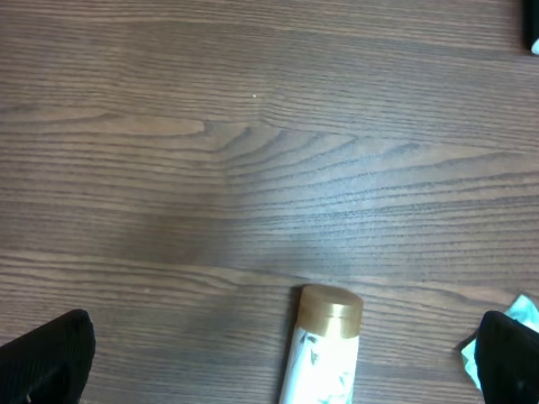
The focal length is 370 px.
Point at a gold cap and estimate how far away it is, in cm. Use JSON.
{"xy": [329, 306], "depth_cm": 26.0}
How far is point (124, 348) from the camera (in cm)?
29.7
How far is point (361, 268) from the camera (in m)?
0.31
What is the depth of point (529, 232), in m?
0.32
